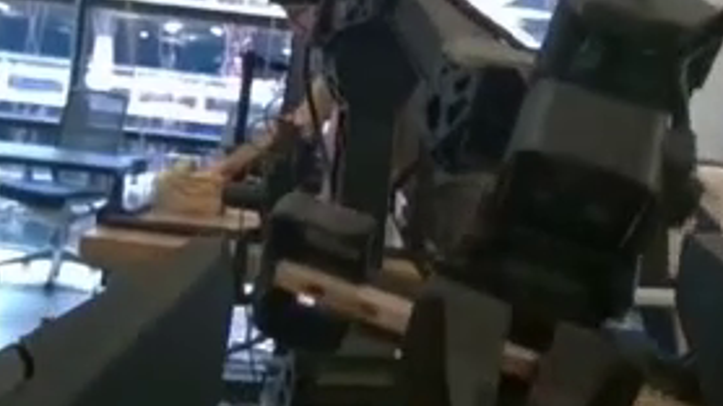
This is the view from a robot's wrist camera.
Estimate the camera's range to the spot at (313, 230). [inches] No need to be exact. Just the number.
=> 11
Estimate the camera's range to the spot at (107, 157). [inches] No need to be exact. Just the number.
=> 180
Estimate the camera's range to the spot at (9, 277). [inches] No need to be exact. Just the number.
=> 181
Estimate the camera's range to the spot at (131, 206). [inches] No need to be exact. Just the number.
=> 89
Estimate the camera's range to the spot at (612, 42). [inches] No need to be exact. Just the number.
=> 12
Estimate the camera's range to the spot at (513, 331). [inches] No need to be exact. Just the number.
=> 11
